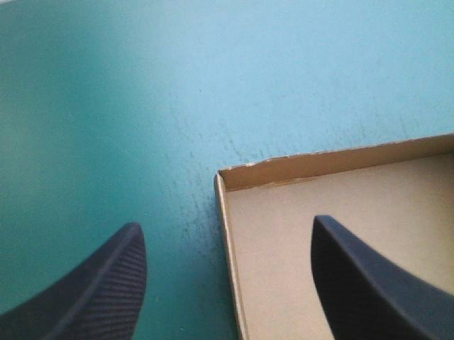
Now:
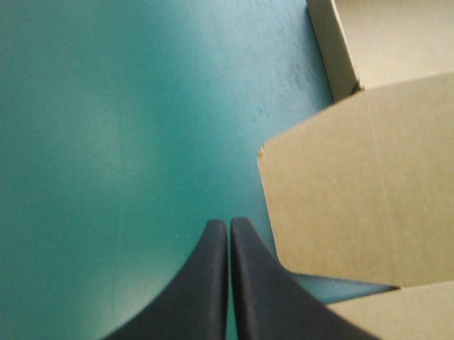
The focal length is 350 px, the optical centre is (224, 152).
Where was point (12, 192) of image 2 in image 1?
out of view
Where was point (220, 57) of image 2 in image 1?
hidden
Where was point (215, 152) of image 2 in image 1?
out of view
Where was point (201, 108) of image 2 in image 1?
out of view
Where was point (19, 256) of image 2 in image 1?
out of view
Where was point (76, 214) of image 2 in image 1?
out of view
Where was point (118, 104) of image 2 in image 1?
out of view
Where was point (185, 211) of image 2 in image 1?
out of view
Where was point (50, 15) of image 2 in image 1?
out of view
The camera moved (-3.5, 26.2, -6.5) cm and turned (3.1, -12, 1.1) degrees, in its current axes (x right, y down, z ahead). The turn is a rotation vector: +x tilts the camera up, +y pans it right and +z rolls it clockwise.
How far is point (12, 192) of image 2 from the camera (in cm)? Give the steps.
In image 1: out of view, so can't triangulate
Estimated depth ≈ 42.8 cm
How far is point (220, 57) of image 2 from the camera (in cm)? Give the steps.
In image 1: hidden, so can't triangulate
Estimated depth ≈ 43.5 cm
